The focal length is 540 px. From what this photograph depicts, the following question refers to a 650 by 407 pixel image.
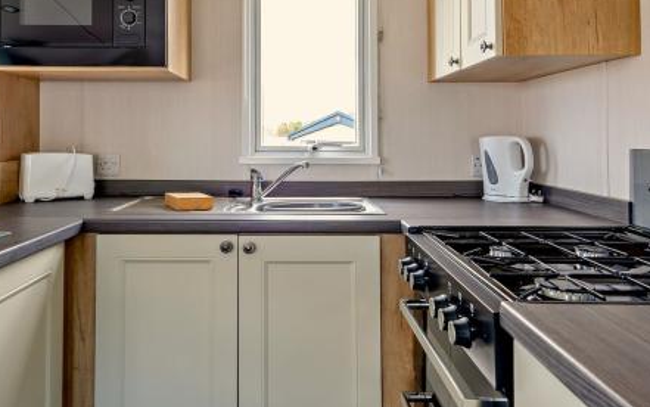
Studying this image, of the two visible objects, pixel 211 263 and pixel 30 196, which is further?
pixel 30 196

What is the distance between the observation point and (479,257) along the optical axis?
1.28 meters

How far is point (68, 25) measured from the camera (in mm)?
1868

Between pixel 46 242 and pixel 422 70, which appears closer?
pixel 46 242

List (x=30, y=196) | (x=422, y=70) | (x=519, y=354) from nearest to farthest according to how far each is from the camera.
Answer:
(x=519, y=354) < (x=30, y=196) < (x=422, y=70)

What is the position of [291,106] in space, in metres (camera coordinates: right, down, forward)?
(-0.16, -0.43, 2.37)

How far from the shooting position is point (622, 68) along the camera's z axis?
1.73 m

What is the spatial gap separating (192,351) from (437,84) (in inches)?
59.1

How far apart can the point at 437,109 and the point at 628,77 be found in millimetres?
812

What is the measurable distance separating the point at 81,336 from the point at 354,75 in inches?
59.3

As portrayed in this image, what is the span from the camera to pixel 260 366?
1.71 m

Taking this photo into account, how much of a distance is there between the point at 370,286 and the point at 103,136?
1346mm

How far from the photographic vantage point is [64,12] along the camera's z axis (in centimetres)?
187

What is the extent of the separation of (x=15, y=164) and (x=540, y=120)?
211 cm

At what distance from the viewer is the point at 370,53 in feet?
7.70

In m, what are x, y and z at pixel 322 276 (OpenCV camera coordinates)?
(-0.02, 0.23, 1.72)

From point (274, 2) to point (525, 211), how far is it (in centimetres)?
133

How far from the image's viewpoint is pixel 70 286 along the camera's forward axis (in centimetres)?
166

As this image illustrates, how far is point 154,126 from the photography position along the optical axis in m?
2.29

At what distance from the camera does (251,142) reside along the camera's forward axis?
7.63 ft

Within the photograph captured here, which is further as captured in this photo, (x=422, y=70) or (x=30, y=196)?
(x=422, y=70)

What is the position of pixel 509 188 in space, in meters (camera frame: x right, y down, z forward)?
(0.71, -0.07, 2.24)

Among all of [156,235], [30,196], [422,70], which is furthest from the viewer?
[422,70]
